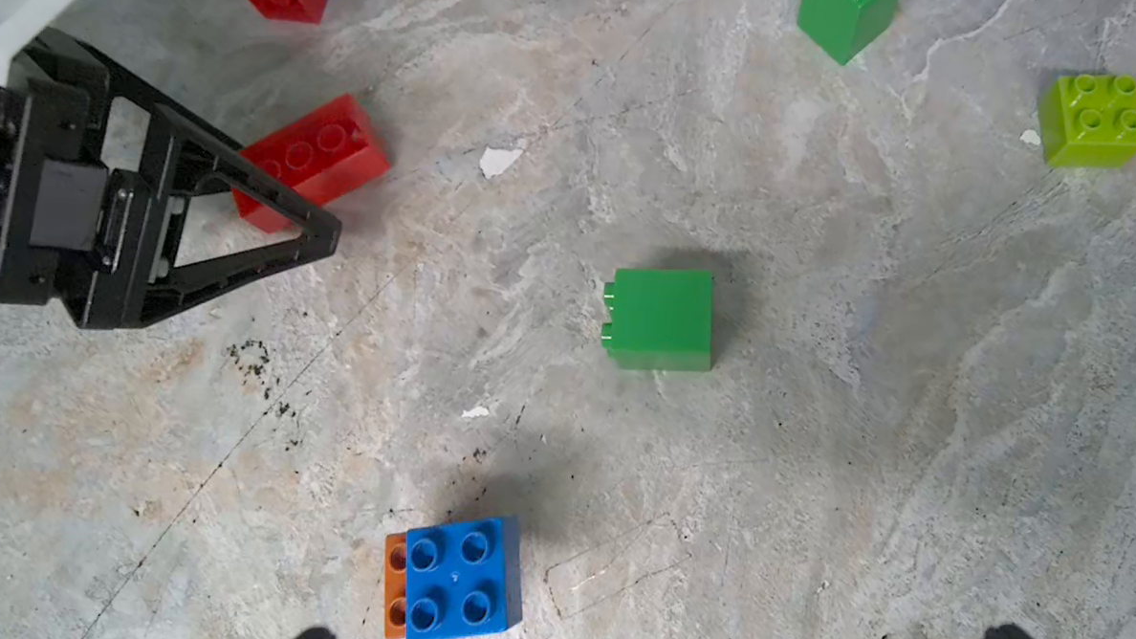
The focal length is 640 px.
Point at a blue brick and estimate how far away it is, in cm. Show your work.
Pixel: (462, 578)
Endpoints: (406, 583), (518, 578)
Span in pixels = √((518 - 406)² + (583 - 578)²) = 112 px
Physical span ≈ 3.6 cm
Depth = focal length · physical span / span in pixels = 640 · 3.6 / 112 = 20.6 cm
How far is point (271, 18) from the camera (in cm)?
34.9
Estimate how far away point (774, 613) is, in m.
0.248
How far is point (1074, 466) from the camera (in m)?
0.257
